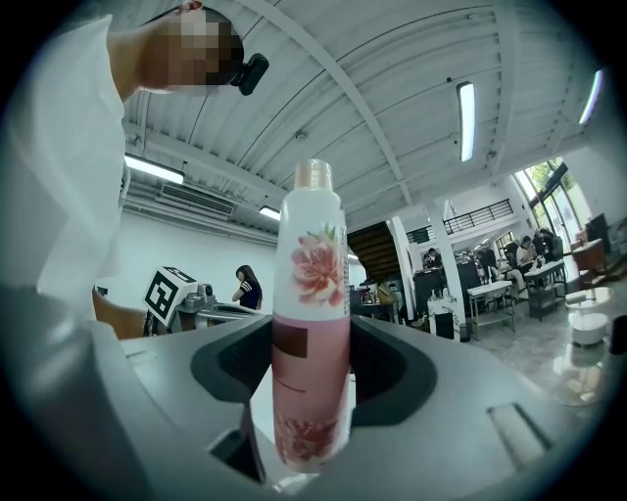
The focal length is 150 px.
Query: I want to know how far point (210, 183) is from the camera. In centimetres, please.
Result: 199.4 centimetres
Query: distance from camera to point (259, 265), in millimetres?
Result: 3478 millimetres
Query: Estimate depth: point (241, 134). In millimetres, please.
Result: 1368 millimetres
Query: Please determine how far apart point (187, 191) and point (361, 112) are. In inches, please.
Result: 104.5 inches
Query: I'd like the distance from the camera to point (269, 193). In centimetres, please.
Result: 222.6 centimetres
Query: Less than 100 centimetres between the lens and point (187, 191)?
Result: no
